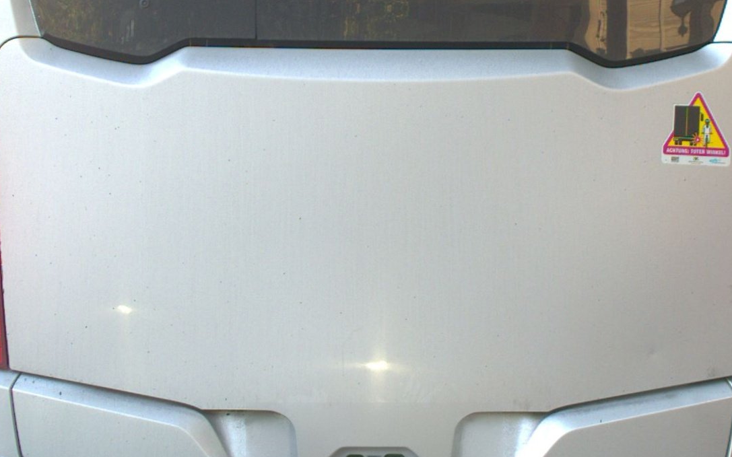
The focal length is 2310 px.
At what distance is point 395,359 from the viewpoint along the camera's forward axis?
6474 mm

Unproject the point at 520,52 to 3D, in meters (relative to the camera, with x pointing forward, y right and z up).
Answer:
(6.51, 0.43, 0.49)

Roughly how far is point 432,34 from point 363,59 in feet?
0.67

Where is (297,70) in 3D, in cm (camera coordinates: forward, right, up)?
(646, -19, 44)

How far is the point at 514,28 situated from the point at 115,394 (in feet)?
4.96

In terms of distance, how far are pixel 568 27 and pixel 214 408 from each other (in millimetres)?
1460

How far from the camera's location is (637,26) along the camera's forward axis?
21.4ft

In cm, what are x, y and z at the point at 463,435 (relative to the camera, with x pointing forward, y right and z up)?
(657, 28, -58)

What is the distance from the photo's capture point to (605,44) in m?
6.54

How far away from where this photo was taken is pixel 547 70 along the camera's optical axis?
6478 millimetres

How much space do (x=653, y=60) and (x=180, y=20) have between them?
1.33 metres

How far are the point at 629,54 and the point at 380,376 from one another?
114cm

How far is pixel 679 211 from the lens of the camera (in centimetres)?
654

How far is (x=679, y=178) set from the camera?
21.4 ft

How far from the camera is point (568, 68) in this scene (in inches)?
254

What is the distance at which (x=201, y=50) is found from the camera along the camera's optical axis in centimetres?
646

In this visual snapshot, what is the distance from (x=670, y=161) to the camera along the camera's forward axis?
651 cm

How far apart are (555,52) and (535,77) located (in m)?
0.14
